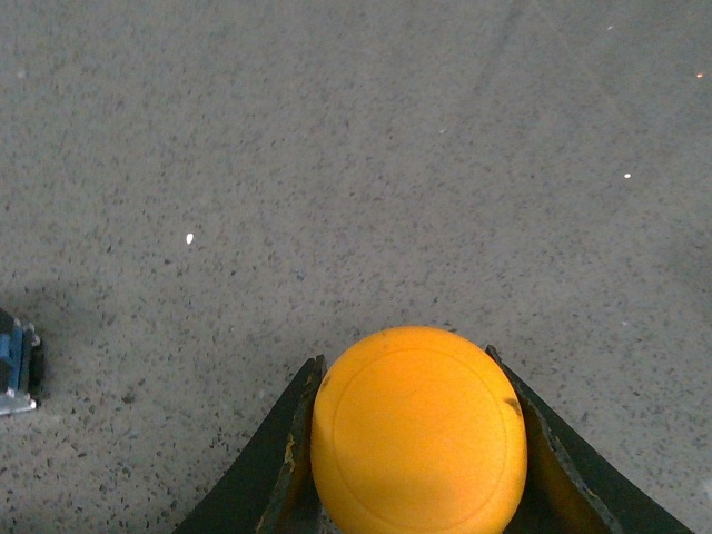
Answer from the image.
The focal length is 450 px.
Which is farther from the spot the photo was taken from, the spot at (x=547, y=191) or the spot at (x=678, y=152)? The spot at (x=678, y=152)
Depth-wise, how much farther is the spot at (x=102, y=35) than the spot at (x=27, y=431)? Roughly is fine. Approximately 0.12 meters
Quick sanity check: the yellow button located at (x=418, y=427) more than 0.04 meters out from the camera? Yep
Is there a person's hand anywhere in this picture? No, there is no person's hand in view.
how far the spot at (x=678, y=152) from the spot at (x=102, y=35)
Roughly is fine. Approximately 0.42 meters
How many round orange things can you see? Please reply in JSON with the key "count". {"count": 1}
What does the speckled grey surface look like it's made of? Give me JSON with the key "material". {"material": "stone"}
